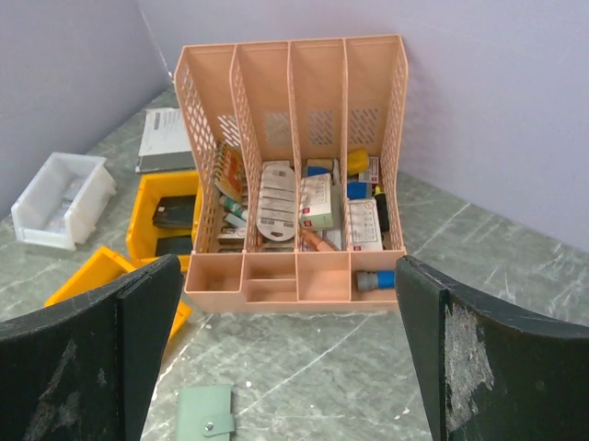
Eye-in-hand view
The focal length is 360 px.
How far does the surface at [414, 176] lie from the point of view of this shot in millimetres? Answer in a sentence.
The distance between the lens and the surface at [414, 176] is 720 millimetres.
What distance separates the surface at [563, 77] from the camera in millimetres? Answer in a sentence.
In this image, the depth of the surface at [563, 77] is roughly 438 millimetres.
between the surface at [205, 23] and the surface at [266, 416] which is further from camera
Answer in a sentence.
Of the surface at [205, 23] and the surface at [266, 416], the more remote from the camera is the surface at [205, 23].
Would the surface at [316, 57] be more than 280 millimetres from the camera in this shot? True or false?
true
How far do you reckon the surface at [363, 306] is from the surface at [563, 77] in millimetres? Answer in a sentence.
Between the surface at [363, 306] and the surface at [563, 77], the distance is 403 millimetres.
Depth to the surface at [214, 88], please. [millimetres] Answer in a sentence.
The surface at [214, 88] is at a depth of 595 millimetres.
